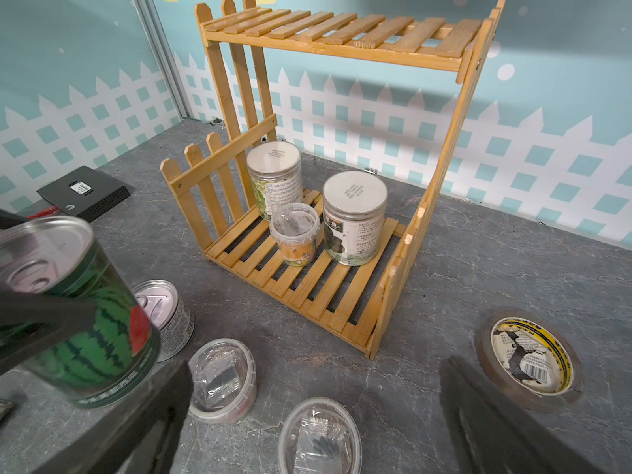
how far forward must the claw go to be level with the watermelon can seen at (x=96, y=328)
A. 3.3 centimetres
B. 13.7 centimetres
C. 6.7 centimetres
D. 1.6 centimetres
C
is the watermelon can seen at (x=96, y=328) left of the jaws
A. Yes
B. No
A
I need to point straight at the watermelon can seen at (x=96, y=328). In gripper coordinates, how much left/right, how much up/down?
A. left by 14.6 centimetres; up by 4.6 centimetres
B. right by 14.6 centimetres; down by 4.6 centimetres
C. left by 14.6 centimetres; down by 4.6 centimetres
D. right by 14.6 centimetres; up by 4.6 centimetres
C
